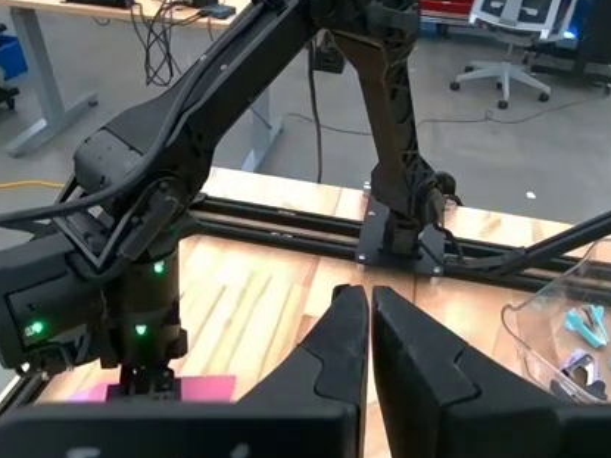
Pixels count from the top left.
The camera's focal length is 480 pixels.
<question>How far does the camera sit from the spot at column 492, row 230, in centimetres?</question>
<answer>76.7</answer>
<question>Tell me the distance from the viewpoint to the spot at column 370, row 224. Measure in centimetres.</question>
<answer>73.3</answer>
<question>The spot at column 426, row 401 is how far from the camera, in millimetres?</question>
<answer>68</answer>
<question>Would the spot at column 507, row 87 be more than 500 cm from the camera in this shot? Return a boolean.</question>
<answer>false</answer>
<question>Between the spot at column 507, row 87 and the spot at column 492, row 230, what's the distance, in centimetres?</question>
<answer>291.5</answer>
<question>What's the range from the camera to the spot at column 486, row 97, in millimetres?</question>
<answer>3289</answer>
